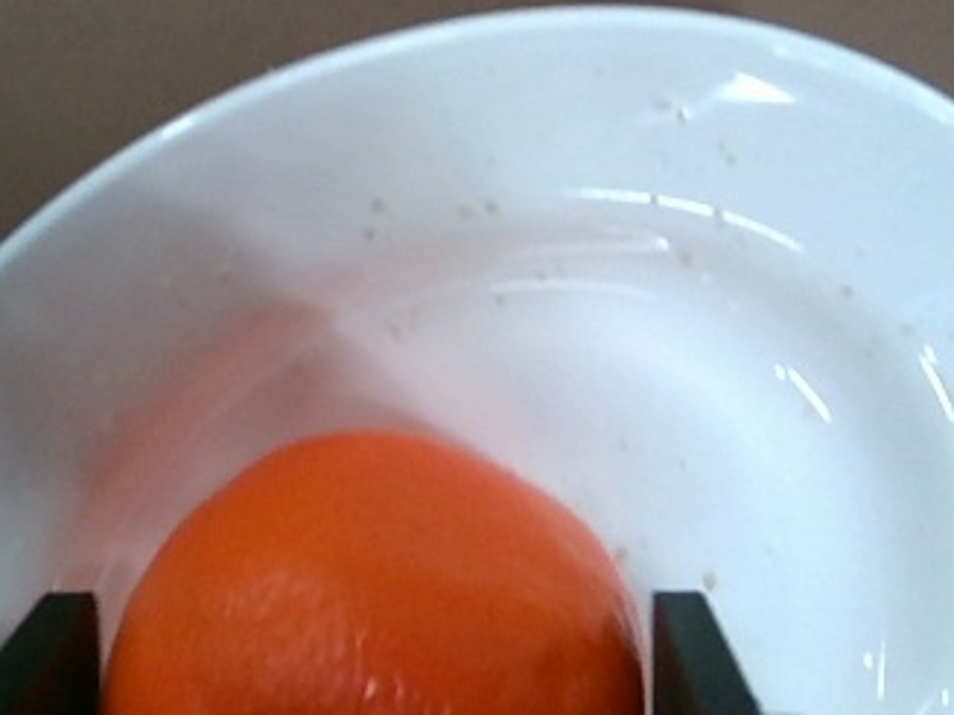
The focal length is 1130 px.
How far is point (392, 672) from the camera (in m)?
0.123
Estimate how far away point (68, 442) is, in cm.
15.6
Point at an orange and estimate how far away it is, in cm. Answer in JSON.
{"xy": [374, 690], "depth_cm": 12.2}
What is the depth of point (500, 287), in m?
0.170
